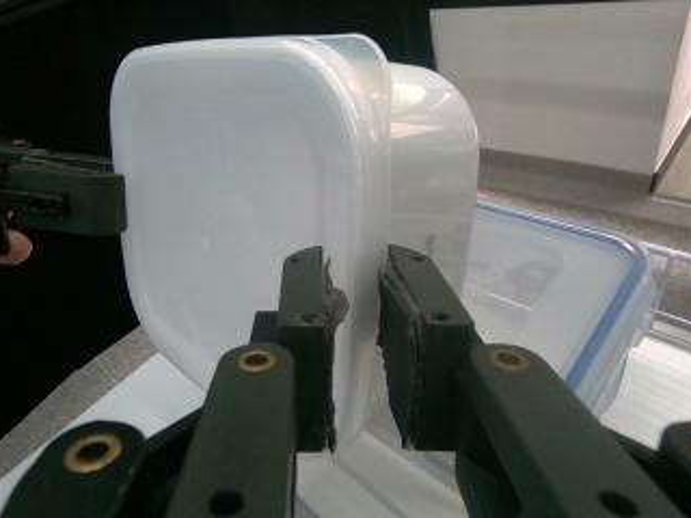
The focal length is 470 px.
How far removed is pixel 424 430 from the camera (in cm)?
7.9

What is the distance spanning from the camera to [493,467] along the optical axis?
0.066 meters

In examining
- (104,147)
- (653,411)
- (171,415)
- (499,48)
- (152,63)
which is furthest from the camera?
(499,48)

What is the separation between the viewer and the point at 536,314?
191 mm

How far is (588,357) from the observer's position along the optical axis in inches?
6.79

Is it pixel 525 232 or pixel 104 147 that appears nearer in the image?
pixel 525 232

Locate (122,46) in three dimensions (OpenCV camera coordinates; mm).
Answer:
(-530, -505, 1072)

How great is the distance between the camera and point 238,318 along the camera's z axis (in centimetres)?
16.7

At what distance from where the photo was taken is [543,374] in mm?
68

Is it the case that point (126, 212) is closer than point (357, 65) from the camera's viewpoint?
No

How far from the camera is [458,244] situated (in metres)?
0.171

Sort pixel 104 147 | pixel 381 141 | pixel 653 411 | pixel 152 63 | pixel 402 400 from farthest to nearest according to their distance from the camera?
pixel 104 147 > pixel 653 411 > pixel 152 63 > pixel 381 141 > pixel 402 400

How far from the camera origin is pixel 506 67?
1.559m

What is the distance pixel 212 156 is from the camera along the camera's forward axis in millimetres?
154

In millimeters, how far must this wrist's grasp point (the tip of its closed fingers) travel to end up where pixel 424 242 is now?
51

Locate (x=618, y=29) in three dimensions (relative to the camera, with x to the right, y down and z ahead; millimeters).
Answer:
(731, -618, 1306)

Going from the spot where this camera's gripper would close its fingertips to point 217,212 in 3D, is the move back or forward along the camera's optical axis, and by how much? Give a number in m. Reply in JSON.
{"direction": "forward", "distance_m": 0.048}

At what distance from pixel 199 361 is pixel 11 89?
3.426ft

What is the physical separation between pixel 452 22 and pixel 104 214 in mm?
1646

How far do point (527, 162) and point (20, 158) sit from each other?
176.7cm

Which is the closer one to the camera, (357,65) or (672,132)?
(357,65)

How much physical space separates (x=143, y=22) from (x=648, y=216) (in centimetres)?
152.8

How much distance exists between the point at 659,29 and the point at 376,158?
1.510 m

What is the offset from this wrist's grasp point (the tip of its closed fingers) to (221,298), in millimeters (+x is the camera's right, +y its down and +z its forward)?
(-46, 8, 57)

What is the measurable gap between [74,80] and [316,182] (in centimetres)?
114.4

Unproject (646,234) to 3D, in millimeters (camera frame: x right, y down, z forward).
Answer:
(882, -73, 1438)

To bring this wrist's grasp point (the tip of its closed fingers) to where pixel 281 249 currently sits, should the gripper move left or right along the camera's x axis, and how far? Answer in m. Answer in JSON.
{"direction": "left", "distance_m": 0.020}
